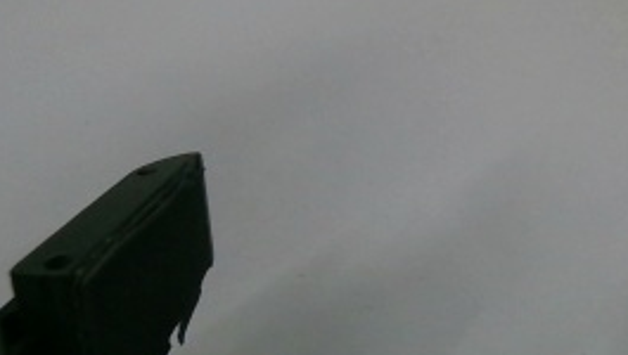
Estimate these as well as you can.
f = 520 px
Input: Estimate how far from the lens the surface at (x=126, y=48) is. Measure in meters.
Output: 0.184 m or so.
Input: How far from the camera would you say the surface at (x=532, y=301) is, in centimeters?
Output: Looks like 12.9 cm.
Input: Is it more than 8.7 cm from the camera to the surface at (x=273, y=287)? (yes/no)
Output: yes
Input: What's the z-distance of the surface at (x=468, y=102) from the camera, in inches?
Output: It's 6.4 in away.
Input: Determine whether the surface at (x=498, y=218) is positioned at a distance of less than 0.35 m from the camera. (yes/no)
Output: yes
